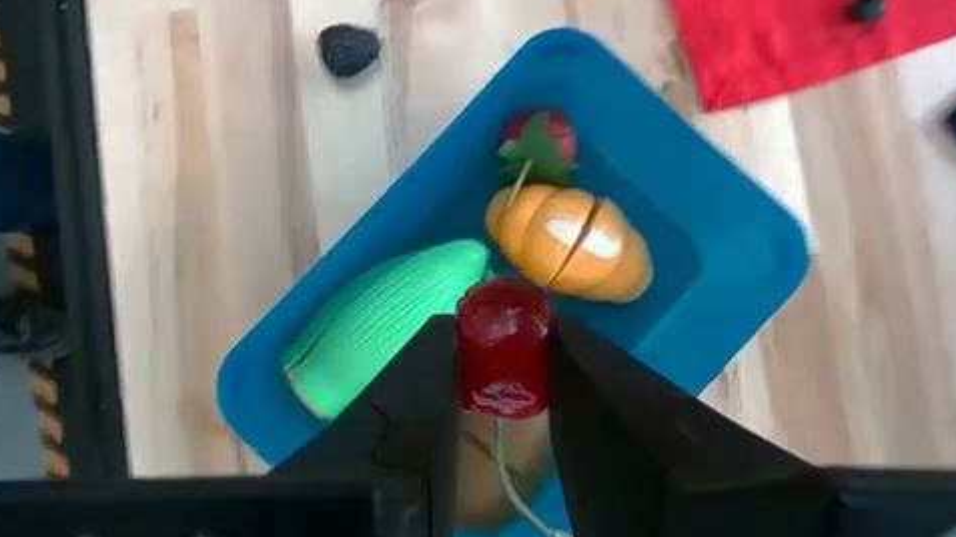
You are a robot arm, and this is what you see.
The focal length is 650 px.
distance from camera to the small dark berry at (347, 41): 27.9 cm
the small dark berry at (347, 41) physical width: 2.6 cm
